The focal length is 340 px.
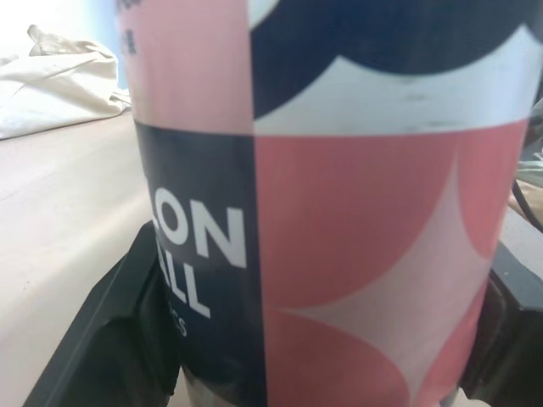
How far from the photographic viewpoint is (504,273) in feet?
0.20

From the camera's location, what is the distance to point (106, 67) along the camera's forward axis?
509 mm

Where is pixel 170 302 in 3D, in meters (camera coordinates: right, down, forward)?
(-0.020, 0.019, 0.063)

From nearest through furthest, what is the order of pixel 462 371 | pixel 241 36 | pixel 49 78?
1. pixel 241 36
2. pixel 462 371
3. pixel 49 78

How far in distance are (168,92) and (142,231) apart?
0.04 meters

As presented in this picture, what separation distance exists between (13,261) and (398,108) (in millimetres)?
199

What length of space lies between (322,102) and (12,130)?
0.55 m

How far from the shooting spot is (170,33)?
44mm

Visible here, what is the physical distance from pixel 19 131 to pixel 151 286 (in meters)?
0.52

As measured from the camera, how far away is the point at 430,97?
4.1 cm

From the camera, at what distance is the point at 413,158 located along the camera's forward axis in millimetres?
43

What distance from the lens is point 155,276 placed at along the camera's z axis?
6.4cm

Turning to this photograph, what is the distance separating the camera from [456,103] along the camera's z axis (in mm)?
42

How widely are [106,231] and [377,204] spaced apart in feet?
0.61

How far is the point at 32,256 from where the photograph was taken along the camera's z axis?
172 millimetres

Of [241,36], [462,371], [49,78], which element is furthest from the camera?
[49,78]

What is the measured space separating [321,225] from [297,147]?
1.1 cm

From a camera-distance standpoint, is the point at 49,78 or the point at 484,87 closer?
the point at 484,87

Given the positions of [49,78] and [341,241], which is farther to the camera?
[49,78]

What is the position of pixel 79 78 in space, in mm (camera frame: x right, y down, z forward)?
(-288, -182, 490)

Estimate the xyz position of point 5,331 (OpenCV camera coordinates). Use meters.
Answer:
(-0.098, 0.047, 0.121)

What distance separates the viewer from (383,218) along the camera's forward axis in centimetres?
4.6
